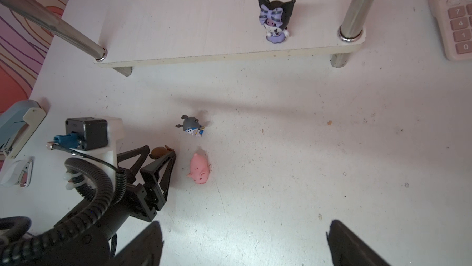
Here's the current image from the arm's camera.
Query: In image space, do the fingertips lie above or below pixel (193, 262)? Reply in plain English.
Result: The fingertips appear above pixel (193, 262) in the camera image.
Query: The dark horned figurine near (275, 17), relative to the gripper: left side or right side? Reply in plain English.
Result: Right, as far as I can tell.
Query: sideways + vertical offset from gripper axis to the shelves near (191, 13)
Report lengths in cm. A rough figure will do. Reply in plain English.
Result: It's 10 cm to the left and 12 cm up.
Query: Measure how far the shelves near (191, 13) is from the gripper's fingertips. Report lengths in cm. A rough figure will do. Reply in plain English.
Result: 37 cm in a straight line.
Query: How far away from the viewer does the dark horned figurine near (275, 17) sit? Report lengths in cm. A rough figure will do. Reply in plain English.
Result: It's roughly 23 cm from the lens.
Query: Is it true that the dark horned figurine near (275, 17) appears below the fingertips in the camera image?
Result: No.
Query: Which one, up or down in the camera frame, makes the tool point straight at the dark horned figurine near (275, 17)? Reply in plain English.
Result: Looks like up.
